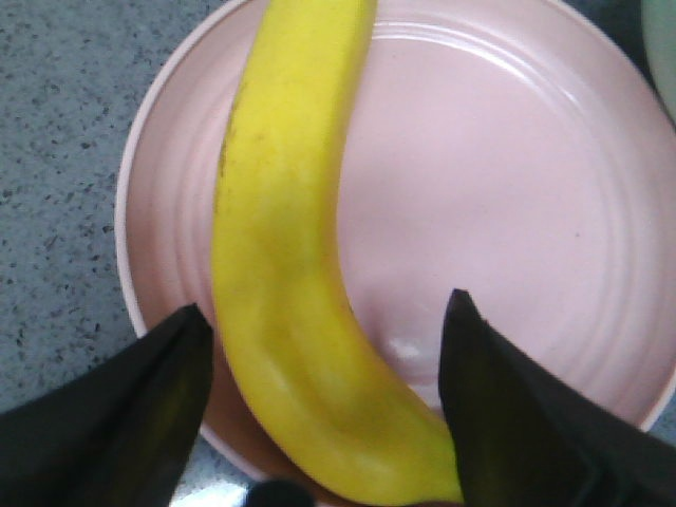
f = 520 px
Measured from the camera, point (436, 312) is 189 mm away.
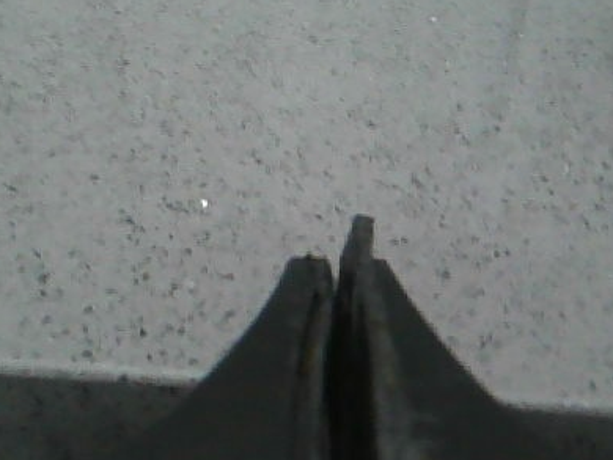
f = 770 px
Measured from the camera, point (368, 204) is 252 mm away.
